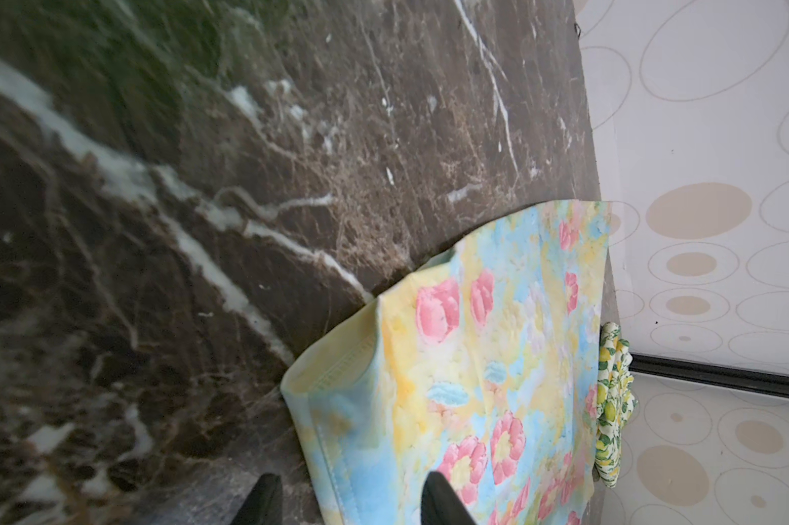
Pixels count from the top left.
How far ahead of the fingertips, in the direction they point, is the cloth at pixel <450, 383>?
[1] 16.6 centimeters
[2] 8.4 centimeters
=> 2
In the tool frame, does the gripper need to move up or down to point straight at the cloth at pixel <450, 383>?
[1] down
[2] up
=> 1
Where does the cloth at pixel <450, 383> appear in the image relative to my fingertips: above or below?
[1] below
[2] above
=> 2
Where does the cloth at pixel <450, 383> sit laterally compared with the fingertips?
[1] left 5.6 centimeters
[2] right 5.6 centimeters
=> 2
